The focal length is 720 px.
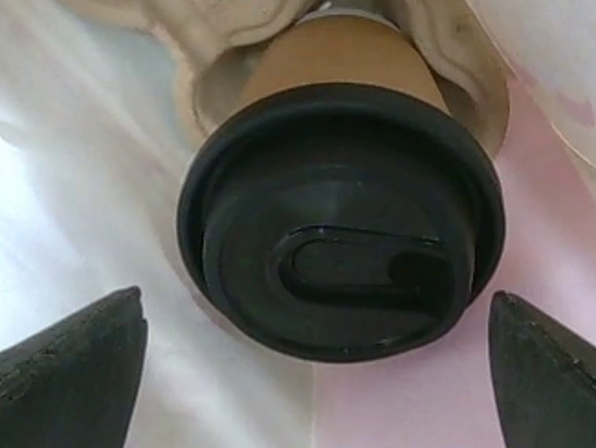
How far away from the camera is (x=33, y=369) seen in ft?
0.335

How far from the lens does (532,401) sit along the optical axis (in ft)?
0.376

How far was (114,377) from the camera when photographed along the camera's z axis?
0.442ft

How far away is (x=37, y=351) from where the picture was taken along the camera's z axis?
110 millimetres

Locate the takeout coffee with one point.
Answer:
(340, 224)
